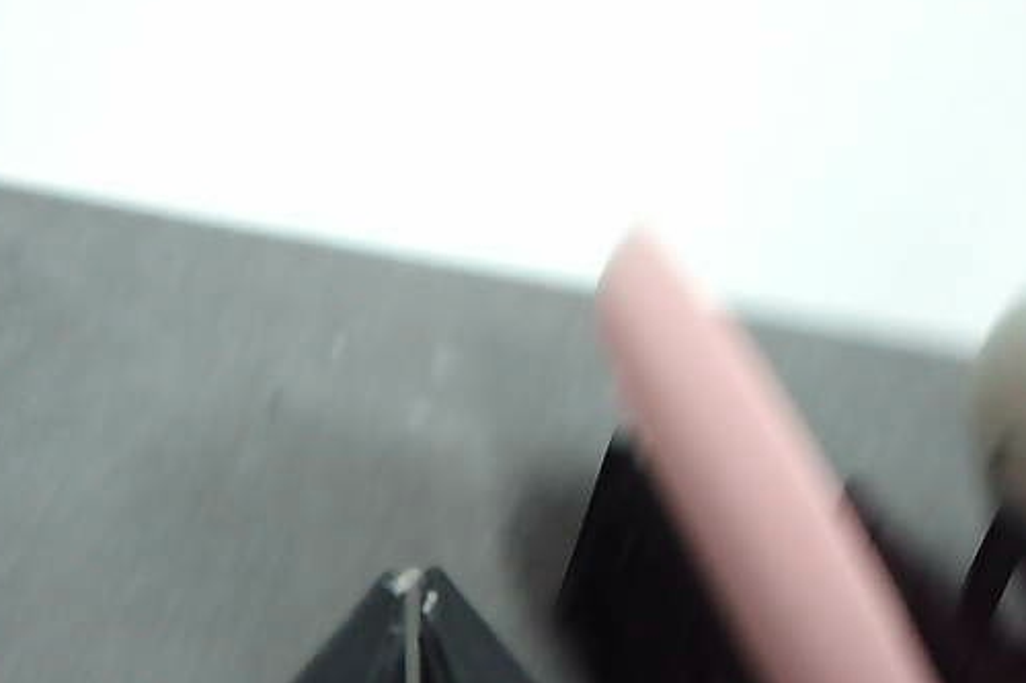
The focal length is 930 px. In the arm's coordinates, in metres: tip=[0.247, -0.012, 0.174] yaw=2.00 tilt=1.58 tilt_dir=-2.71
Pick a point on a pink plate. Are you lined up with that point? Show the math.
Pink plate: at (778, 579)
Spot straight below the gripper: below the image
Offset right in the image: about 0.086 m
Offset up in the image: about 0.073 m
Image right, in the arm's axes = (cos(yaw), sin(yaw)) = (cos(2.00), sin(2.00)) = (-0.416, 0.909)
Image up, in the arm's axes = (-sin(yaw), cos(yaw)) = (-0.909, -0.416)
Move = offset right * image right + offset up * image up = 0.086 * (-0.416, 0.909) + 0.073 * (-0.909, -0.416) = (-0.102, 0.048) m
New position = tip + move = (0.247, -0.012) + (-0.102, 0.048) = (0.145, 0.036) m
Length of the move = sqrt((-0.102)^2 + 0.048^2) = 0.113 m
Lined up (within 0.02 m)? 0.113 >= 0.02, so no
